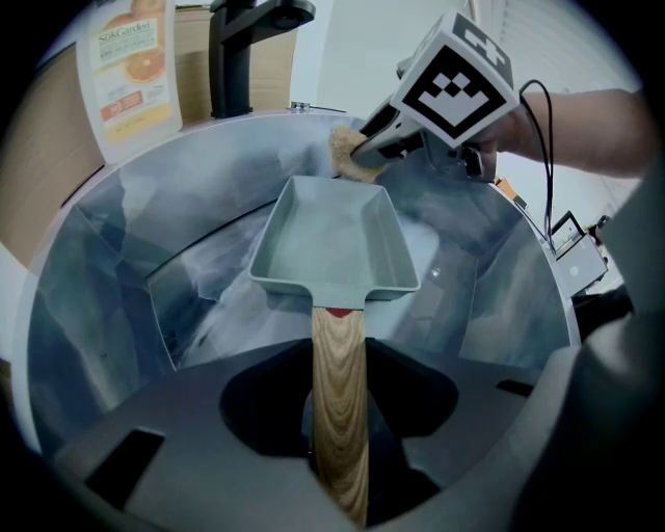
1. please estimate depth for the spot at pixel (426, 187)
23.4 cm.
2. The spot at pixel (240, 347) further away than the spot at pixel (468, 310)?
No.
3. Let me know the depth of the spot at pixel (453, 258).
22.6 cm.
